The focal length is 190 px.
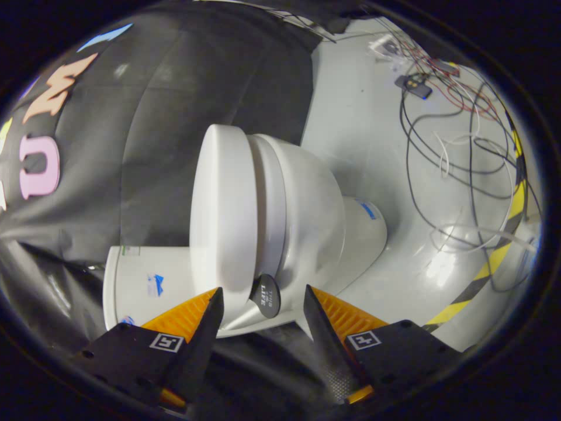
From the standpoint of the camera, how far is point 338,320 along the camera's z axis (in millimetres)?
86

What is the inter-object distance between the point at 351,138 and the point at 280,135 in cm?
27.8

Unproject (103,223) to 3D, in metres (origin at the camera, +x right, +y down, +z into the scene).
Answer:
(-0.607, 0.041, 0.449)

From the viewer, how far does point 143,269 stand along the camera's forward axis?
384 millimetres

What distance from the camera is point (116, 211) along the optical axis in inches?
18.34

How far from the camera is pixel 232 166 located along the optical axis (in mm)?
128

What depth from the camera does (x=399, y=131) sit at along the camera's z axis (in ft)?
0.923

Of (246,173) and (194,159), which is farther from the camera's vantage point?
(194,159)

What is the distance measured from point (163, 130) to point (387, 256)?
2.181 feet

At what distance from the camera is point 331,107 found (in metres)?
0.459

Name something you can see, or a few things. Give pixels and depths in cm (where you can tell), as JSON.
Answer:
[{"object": "seat ring", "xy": [268, 198]}, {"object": "white tank", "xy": [143, 287], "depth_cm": 34.7}, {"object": "grey floor", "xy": [356, 117], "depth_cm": 37.8}, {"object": "bowl", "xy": [317, 216]}]

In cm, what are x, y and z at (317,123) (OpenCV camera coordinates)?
(11.6, -30.3, 52.1)

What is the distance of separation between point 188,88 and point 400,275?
0.744 m

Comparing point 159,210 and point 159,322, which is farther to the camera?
point 159,210

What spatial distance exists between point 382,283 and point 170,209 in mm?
629

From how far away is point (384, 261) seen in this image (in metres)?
0.302

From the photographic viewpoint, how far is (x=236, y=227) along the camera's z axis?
0.119 meters

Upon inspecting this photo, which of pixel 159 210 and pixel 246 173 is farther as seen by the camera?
pixel 159 210
